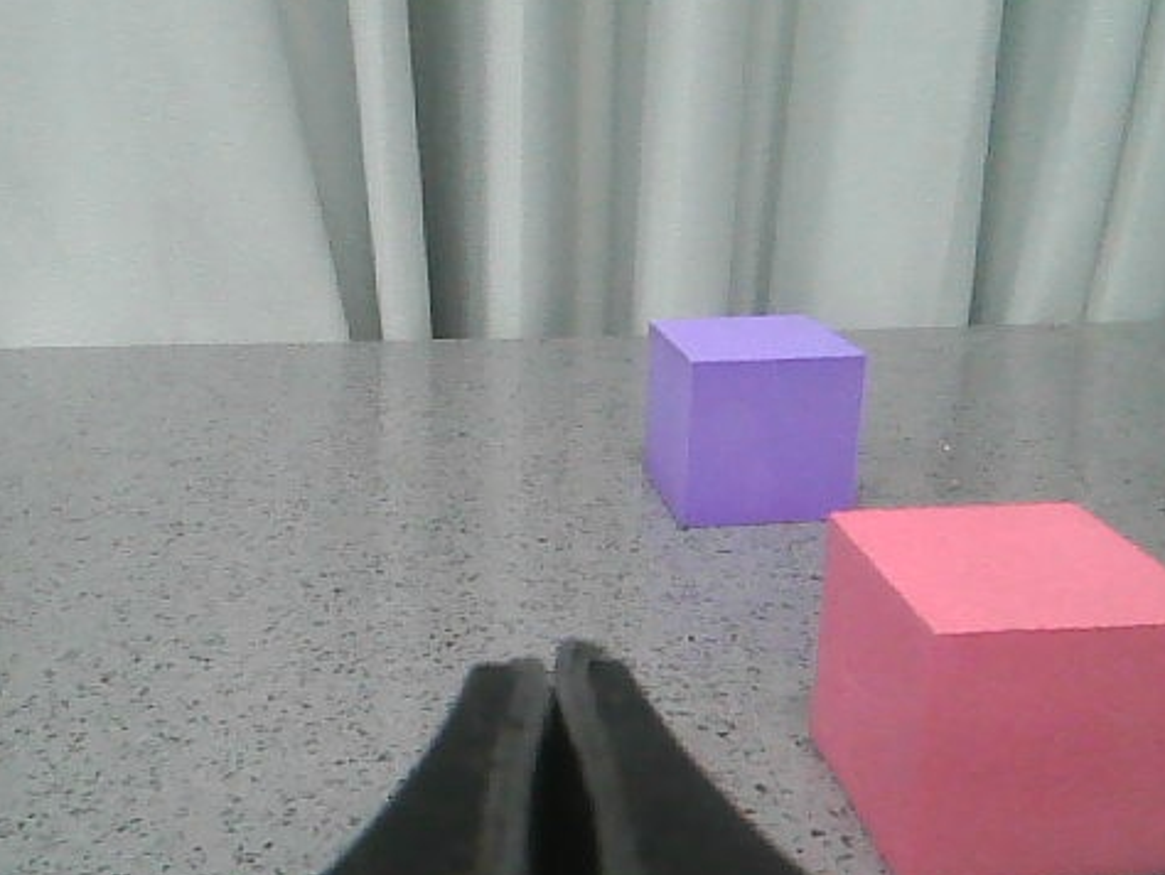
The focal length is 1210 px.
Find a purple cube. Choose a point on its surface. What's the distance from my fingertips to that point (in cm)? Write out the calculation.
Where the fingertips would meet: at (540, 811), depth ≈ 11.6 cm
Purple cube: at (753, 394), depth ≈ 40.4 cm
Forward = object depth - fingertip depth = 40.4 - 11.6 = 28.8 cm
Right of the fingertips ≈ 7.0 cm
Down from the fingertips ≈ -5.7 cm
Distance = sqrt(forward^2 + right^2 + down^2) = sqrt(28.8^2 + 7.0^2 + (-5.7)^2) = 30.2 cm
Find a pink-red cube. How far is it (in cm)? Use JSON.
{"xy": [1021, 674], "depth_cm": 23.2}
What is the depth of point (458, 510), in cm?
43.3
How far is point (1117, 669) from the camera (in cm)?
23.4
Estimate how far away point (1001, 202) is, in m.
0.692
